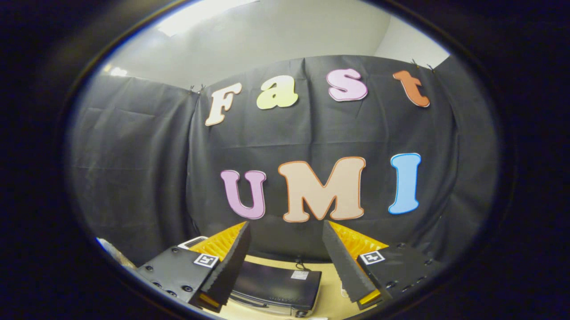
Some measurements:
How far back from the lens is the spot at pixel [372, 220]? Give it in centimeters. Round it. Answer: 51 cm
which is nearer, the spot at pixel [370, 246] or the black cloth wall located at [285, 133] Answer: the spot at pixel [370, 246]
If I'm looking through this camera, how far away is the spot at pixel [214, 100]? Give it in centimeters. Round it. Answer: 83 cm
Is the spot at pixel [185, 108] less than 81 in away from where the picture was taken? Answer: yes
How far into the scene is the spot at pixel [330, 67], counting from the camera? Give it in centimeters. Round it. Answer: 58 cm
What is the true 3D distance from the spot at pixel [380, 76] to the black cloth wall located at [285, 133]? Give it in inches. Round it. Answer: 24 in
